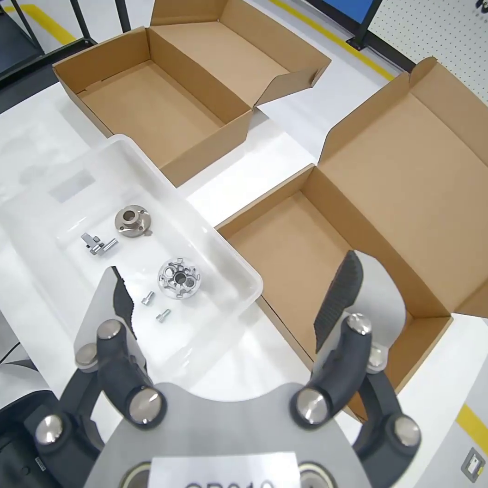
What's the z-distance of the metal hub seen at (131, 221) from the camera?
Roughly 34.3cm
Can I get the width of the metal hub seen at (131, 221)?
Roughly 5.5cm
